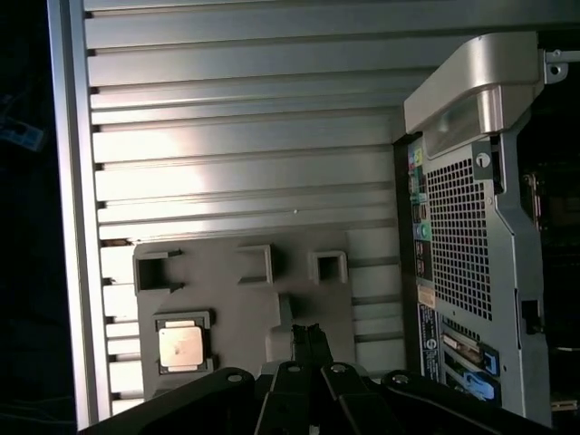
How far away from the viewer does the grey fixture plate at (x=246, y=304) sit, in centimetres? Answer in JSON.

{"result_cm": 36.6}

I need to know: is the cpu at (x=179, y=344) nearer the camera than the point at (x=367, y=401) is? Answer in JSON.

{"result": false}

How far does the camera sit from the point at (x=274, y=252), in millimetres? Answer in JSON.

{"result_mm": 369}

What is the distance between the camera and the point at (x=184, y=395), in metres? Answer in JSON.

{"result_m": 0.097}

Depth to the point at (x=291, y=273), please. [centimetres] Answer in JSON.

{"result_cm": 36.9}

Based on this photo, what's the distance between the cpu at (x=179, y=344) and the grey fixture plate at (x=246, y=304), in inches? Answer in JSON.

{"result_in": 2.9}

